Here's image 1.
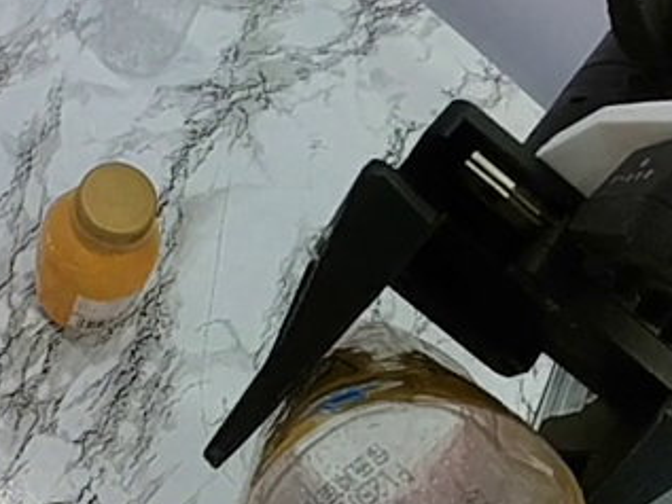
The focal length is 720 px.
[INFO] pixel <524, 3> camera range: 71.4cm
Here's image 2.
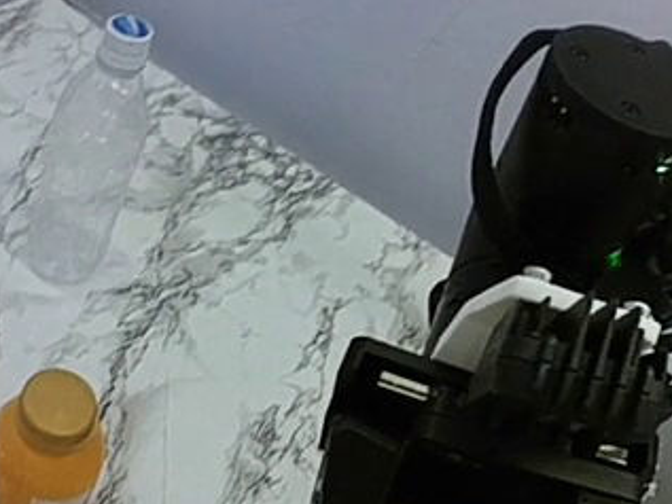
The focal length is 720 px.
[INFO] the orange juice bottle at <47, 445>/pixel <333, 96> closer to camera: The orange juice bottle at <47, 445>
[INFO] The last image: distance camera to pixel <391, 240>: 74.4cm
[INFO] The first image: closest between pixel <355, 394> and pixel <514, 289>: Pixel <355, 394>
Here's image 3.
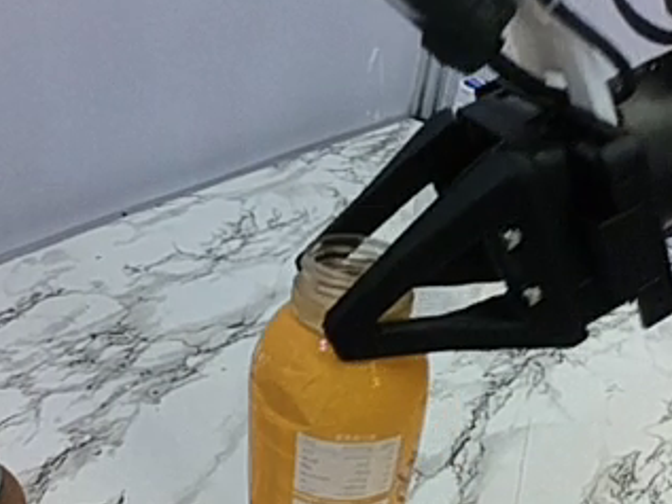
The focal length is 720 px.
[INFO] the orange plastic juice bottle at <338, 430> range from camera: 23.2cm
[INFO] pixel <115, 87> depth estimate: 64.1cm
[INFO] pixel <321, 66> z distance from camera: 81.5cm
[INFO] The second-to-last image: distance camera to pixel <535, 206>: 22.7cm
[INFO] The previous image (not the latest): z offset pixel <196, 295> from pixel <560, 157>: 36.8cm
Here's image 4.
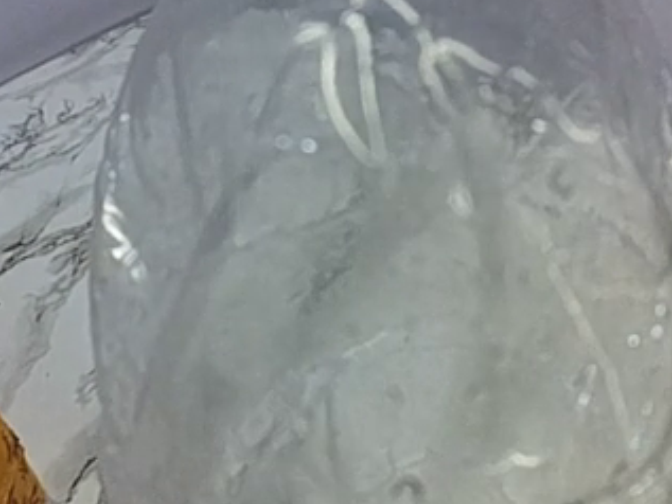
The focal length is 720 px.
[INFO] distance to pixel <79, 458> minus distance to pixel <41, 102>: -23.1cm
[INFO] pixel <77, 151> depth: 52.4cm
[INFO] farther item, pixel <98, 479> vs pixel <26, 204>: Pixel <26, 204>
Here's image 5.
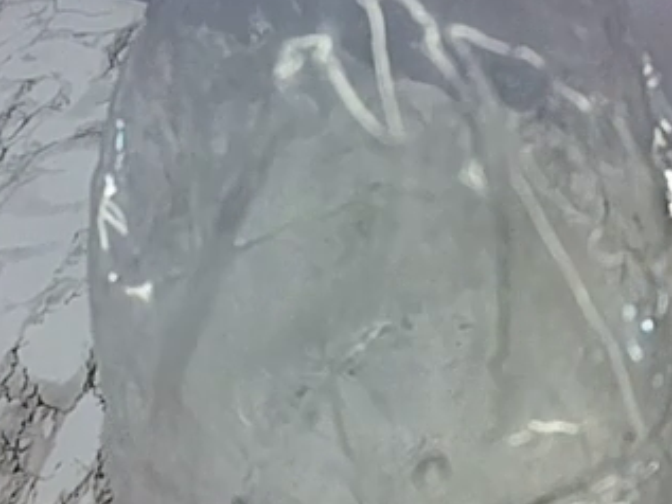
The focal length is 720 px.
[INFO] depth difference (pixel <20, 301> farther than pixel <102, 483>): 7.2cm
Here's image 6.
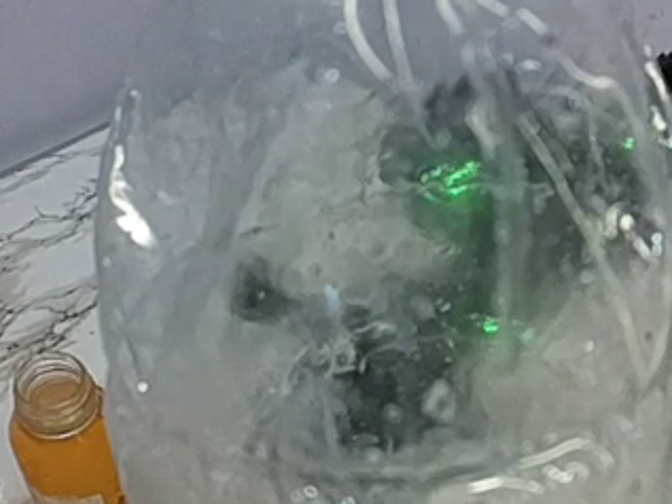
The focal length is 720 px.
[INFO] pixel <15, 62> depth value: 61.3cm
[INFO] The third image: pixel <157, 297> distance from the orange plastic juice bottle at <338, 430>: 39.1cm
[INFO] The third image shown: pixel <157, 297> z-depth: 59.2cm
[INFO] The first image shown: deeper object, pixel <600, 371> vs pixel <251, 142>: Pixel <251, 142>
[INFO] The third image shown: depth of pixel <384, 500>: 24.5cm
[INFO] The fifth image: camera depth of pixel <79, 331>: 39.8cm
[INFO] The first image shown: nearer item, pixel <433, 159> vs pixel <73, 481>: Pixel <433, 159>
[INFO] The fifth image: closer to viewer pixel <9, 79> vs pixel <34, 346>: Pixel <34, 346>
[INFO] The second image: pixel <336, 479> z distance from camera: 19.3cm
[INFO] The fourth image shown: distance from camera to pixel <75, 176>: 50.1cm
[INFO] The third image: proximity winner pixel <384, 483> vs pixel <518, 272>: Pixel <518, 272>
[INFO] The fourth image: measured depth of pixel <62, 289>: 42.1cm
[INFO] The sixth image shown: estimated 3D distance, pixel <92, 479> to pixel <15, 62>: 44.7cm
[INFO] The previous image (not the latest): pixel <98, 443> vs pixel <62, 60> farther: Pixel <62, 60>
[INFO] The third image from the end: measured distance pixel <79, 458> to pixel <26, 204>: 21.2cm
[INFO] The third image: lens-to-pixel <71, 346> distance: 53.2cm
